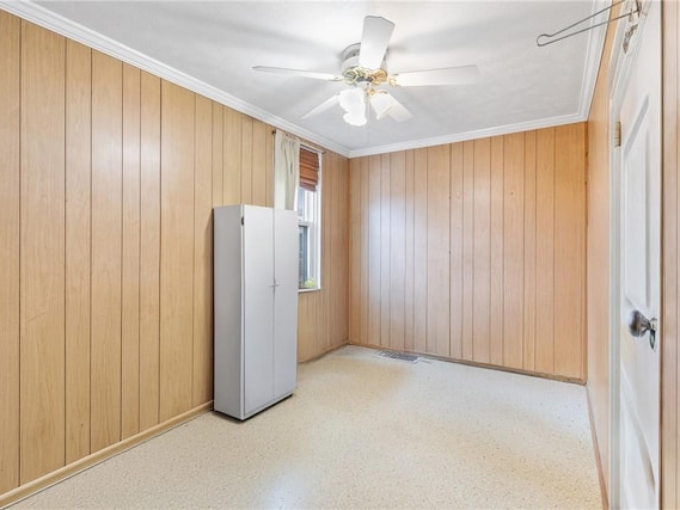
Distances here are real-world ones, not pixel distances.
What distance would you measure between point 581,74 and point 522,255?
160 centimetres

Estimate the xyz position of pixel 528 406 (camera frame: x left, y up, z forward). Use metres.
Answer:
(-1.46, -1.18, 2.70)

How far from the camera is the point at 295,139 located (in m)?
3.51

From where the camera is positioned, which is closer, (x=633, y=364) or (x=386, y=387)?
(x=633, y=364)

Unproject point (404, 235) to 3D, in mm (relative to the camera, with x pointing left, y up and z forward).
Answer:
(-743, 219, 4036)

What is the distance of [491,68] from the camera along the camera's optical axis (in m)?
2.31

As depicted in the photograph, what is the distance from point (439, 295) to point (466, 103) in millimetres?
1942

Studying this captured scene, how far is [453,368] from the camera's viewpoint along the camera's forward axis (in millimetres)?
3561

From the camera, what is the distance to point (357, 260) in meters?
4.36

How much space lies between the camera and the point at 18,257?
5.95ft

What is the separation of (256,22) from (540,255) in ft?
9.82

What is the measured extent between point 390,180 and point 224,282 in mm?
2309

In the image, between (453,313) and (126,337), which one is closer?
(126,337)

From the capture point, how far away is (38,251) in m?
1.88

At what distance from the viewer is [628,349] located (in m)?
1.28

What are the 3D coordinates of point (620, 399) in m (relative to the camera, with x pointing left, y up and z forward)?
(-1.19, -0.61, 1.46)

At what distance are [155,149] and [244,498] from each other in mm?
2137

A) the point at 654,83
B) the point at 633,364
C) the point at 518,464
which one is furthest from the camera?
the point at 518,464

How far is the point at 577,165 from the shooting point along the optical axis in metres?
3.13

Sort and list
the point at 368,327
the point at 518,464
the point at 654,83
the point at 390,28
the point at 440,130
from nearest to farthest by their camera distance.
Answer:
the point at 654,83, the point at 390,28, the point at 518,464, the point at 440,130, the point at 368,327

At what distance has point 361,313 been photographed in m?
4.34

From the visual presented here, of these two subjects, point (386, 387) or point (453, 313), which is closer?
point (386, 387)

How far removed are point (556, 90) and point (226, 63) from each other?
2.37 m
